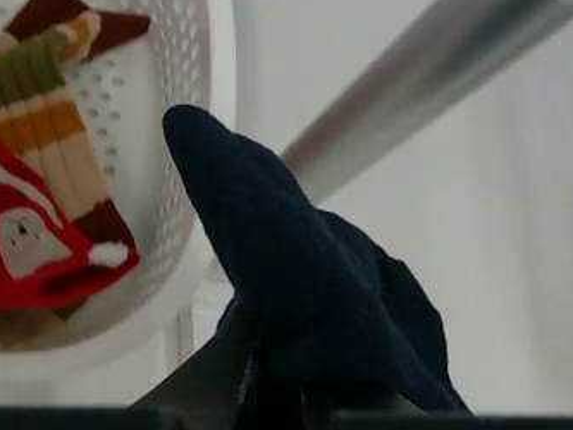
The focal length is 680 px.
Of pixel (169, 313) and pixel (474, 423), nearest the camera position is pixel (474, 423).
Seen from the camera, pixel (198, 248) lies at a depth of 27 centimetres.
The picture puts pixel (549, 117) at a depth of 46 centimetres.
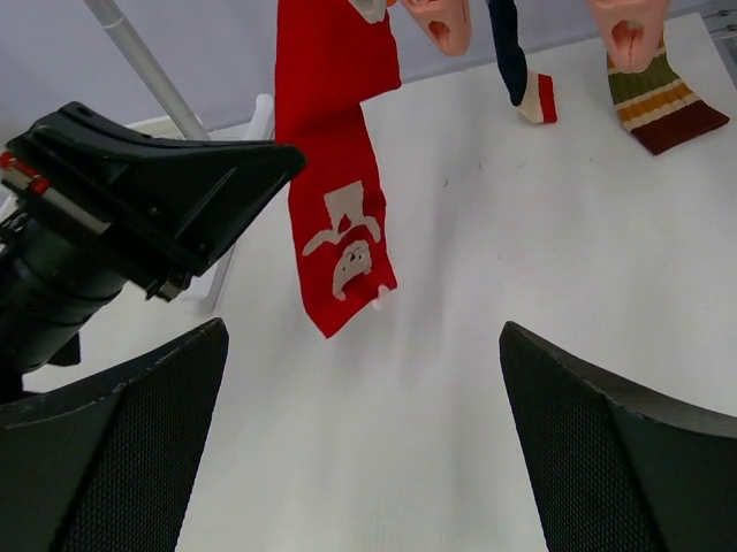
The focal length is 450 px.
Of pixel (165, 314) and pixel (379, 406), nearest the camera position is pixel (379, 406).
Seen from the camera, pixel (621, 535) lies at a depth of 8 centimetres.
The picture puts pixel (635, 454) at a depth of 7 centimetres.
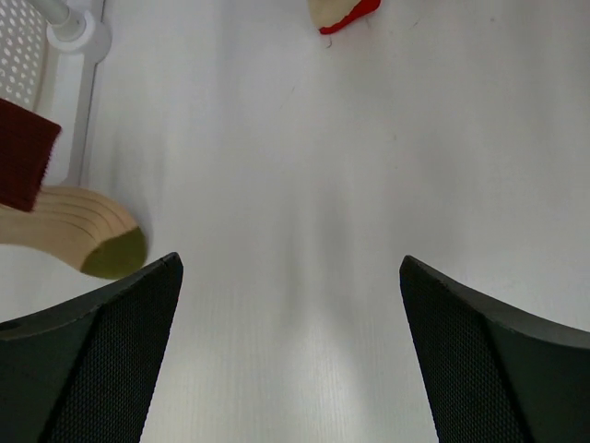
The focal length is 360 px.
Seen from the camera, pixel (44, 91) lies at a depth of 40 centimetres.
The picture puts pixel (504, 237) at a depth of 29 centimetres.
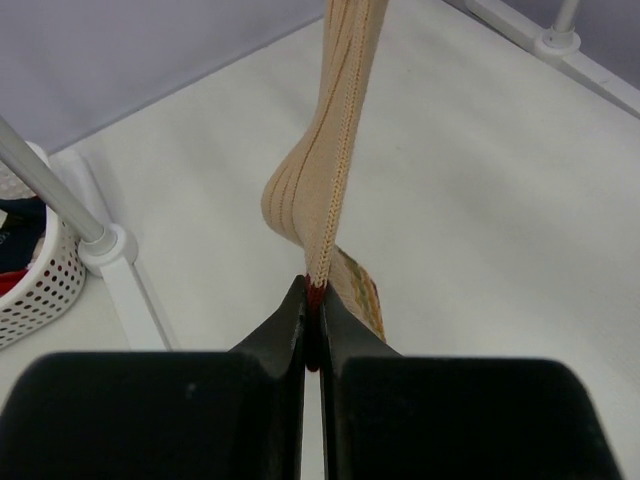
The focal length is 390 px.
Seen from the camera, pixel (448, 35) lies at a depth of 57 centimetres.
The picture puts pixel (35, 139) at a depth of 58 centimetres.
